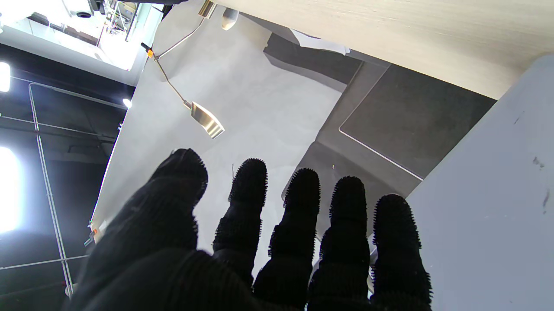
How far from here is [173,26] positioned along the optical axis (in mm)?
869

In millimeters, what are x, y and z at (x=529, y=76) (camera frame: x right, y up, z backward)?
(226, 74, -201)

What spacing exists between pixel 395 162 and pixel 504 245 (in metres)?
0.319

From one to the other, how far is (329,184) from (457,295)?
35.7cm

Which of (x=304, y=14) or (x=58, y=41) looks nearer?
(x=304, y=14)

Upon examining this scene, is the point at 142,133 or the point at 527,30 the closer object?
the point at 527,30

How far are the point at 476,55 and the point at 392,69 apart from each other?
254 mm

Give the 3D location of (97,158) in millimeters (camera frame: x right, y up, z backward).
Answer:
(-2790, 47, -3789)

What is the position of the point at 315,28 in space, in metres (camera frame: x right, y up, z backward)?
(0.091, 0.268, -0.475)

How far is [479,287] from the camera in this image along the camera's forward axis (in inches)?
6.06

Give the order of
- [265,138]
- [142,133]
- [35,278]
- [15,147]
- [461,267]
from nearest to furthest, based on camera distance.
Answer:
[461,267] < [265,138] < [142,133] < [35,278] < [15,147]

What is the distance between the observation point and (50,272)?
2.217 metres

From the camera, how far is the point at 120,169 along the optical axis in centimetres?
107.0

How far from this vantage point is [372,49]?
408 mm

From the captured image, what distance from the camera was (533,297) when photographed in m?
0.129

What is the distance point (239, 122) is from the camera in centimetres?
75.8

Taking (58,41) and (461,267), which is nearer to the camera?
(461,267)

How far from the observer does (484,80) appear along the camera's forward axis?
0.299m

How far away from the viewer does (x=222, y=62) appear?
2.710 ft

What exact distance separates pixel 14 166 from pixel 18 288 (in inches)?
61.10

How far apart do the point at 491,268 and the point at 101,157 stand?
15.533 feet

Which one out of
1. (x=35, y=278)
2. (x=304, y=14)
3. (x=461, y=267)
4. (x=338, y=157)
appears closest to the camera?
(x=461, y=267)

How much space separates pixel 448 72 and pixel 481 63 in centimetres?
6.5
